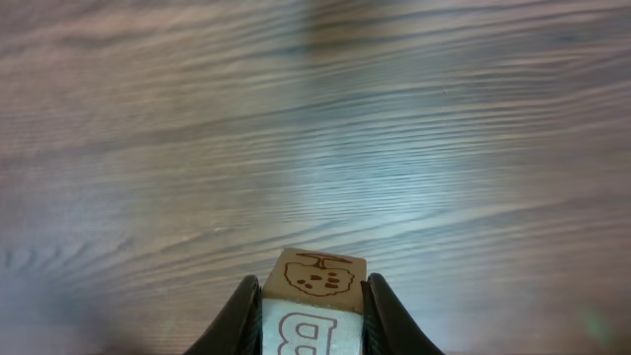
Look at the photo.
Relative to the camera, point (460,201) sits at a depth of 0.215 m.
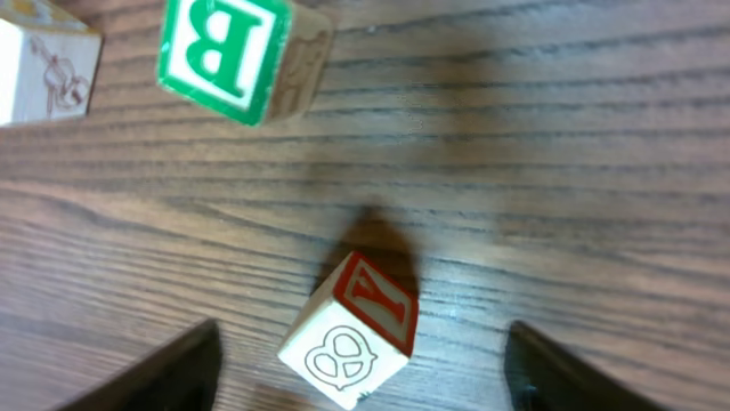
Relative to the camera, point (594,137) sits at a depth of 0.101 m.
